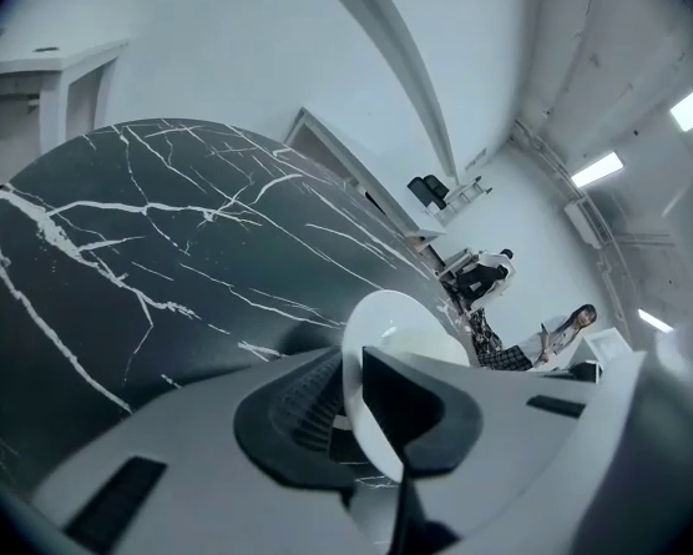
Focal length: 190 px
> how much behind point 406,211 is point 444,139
~104.4 cm
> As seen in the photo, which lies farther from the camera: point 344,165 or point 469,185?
point 469,185
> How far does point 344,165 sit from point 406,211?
~36.1 cm
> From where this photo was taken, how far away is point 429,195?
~193.3 cm
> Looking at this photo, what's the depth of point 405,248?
~49.4 cm
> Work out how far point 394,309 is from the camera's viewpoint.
~16.1 cm
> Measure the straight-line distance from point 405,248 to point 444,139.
~220.5 cm
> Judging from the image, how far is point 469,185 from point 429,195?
~234.0 cm
